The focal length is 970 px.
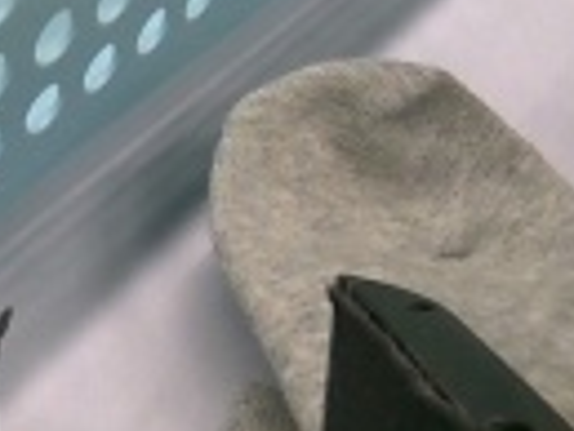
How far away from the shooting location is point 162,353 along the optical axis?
0.162m

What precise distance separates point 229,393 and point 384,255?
0.039 m

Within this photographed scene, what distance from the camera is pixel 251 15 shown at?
0.223m

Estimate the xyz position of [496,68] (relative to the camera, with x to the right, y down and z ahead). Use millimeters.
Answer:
(45, -32, 237)

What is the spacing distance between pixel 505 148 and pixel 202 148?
0.184 ft

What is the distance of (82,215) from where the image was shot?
176 millimetres

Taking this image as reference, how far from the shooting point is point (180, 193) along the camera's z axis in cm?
18.7

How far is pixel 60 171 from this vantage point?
0.181 metres

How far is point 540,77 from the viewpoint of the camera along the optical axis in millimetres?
239

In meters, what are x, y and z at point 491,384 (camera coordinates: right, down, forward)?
(0.015, 0.013, 0.079)

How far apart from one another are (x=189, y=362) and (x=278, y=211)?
0.030 meters

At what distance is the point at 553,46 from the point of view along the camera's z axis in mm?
249

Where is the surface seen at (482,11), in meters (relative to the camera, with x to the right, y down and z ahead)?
(0.044, -0.048, 0.251)

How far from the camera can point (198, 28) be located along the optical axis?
0.653ft

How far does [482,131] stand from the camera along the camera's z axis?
0.192 meters
